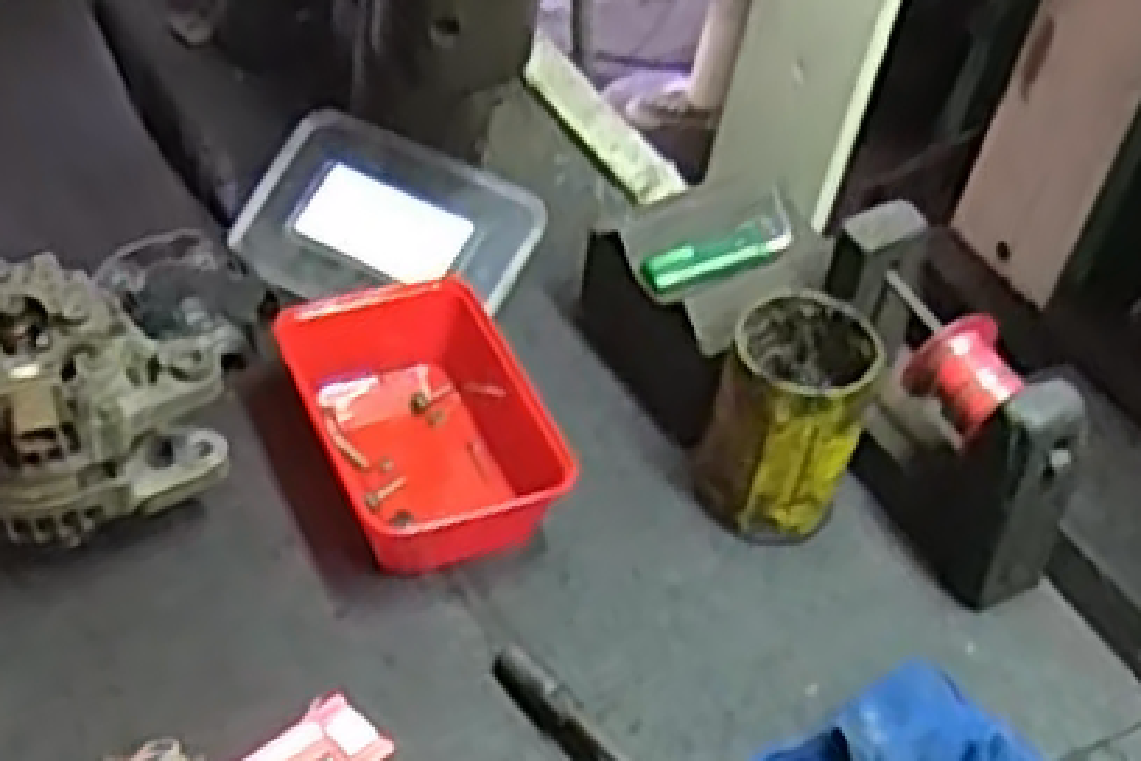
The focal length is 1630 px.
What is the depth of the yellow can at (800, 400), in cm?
86.7
